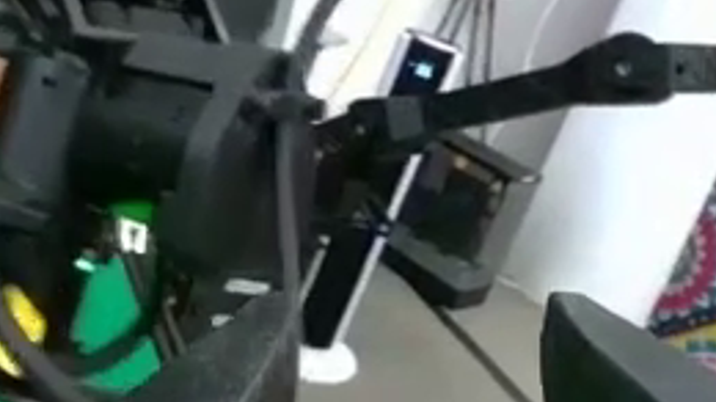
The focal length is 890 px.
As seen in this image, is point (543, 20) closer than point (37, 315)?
No

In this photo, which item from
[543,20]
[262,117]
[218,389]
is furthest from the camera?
[543,20]

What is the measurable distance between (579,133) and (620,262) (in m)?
0.504

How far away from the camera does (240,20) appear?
2.498m

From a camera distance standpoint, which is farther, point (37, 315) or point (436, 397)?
point (436, 397)

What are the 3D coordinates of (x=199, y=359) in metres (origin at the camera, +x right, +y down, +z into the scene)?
(-0.016, 0.015, 0.087)

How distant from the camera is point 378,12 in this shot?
12.044 feet

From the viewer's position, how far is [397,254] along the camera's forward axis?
11.041ft

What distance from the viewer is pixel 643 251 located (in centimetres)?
318.8

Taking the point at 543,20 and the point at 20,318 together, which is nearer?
the point at 20,318

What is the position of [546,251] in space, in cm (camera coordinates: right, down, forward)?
(72.2, 19.6, 346.9)

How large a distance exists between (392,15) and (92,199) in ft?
11.300

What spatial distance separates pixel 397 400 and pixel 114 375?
1.995 m

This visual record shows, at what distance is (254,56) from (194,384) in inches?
8.73

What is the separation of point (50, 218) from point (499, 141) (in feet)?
10.824

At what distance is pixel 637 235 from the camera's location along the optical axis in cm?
319.0

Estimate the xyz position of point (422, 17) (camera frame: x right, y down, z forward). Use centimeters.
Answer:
(26.1, -74.7, 364.6)

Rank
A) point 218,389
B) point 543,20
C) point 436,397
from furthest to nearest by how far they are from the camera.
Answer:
point 543,20 > point 436,397 > point 218,389

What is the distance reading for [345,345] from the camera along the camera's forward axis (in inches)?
104.10

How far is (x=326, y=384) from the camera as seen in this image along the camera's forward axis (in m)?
2.402

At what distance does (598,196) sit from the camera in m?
3.302

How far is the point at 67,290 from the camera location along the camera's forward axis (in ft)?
1.059

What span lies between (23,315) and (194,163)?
0.084 m
